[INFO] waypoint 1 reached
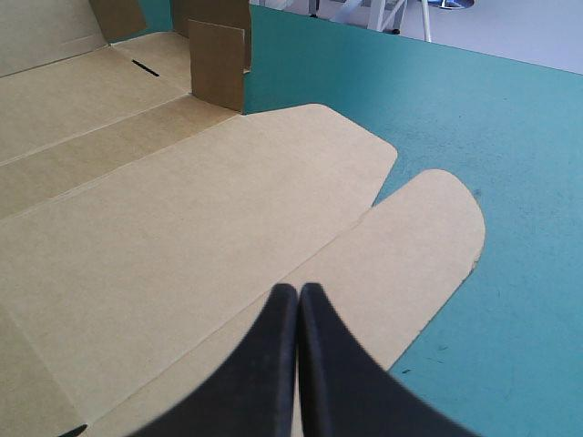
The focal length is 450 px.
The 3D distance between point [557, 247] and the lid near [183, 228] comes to 32 cm.
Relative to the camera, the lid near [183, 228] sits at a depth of 37 cm.
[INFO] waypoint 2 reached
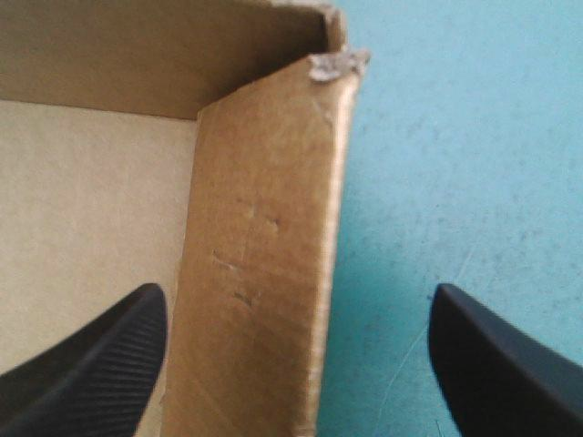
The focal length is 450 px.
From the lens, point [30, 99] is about 21 cm away.
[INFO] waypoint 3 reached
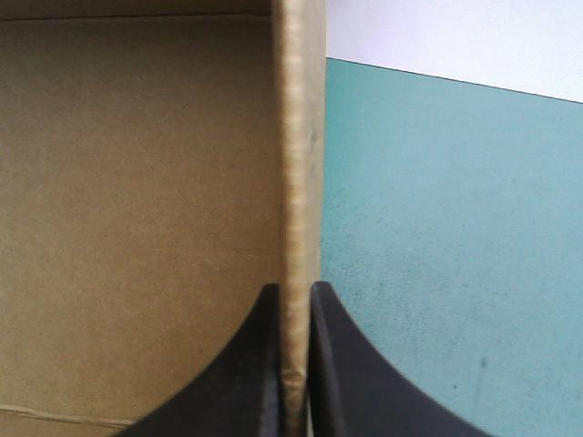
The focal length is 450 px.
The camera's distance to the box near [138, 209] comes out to 19 cm.
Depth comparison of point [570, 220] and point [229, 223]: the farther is point [570, 220].
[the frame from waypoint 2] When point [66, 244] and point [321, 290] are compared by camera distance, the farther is point [66, 244].
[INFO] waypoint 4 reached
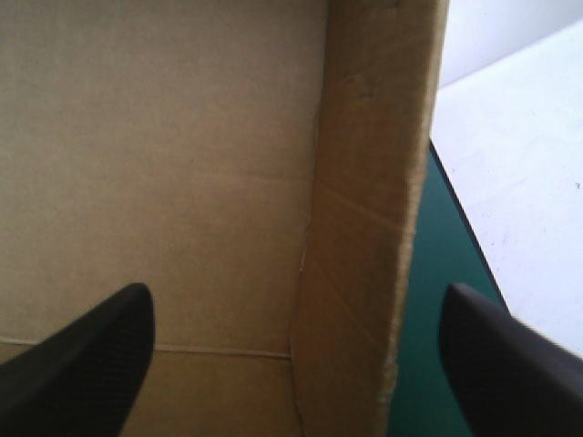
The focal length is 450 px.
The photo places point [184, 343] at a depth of 20 cm.
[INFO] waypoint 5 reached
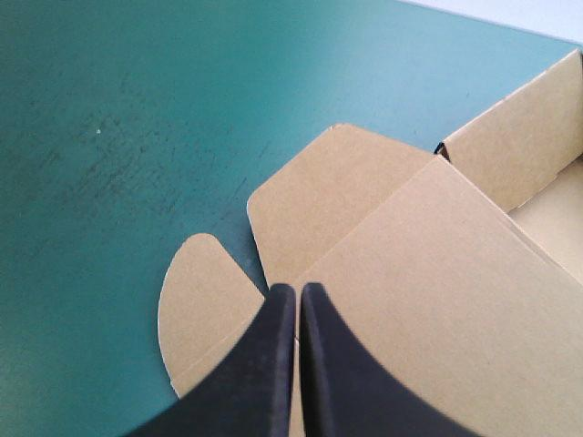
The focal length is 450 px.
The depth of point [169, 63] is 54 cm.
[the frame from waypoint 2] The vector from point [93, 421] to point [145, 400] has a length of 3 cm.
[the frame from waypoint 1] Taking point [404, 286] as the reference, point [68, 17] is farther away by 21 cm.
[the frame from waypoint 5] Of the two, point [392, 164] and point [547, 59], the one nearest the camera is point [392, 164].
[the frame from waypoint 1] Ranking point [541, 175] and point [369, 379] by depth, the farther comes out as point [541, 175].
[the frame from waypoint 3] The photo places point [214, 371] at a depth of 8 cm.
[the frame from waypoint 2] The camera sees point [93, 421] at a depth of 8 cm.
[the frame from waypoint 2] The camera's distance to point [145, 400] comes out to 11 cm.
